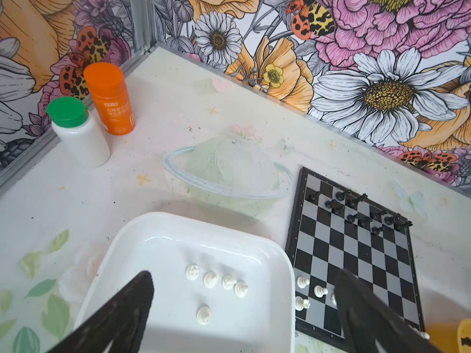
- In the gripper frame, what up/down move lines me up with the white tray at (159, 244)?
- Down by 0.15 m
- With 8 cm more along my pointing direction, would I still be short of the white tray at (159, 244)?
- Yes
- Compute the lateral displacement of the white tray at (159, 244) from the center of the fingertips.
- Left by 0.13 m
